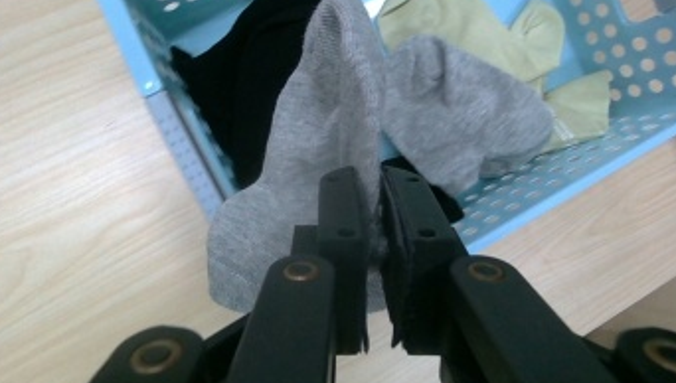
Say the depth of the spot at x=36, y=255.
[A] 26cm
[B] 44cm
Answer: [A]
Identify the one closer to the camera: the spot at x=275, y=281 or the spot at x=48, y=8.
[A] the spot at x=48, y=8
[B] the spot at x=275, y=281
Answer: [B]
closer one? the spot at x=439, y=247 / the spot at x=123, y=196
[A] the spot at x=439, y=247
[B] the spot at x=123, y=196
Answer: [A]
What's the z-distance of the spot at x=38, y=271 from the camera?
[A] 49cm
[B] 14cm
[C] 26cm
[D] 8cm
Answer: [C]
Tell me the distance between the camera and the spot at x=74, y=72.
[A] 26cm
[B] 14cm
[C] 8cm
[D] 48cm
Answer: [A]
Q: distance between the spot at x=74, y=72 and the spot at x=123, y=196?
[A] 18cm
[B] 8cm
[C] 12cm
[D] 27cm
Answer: [B]
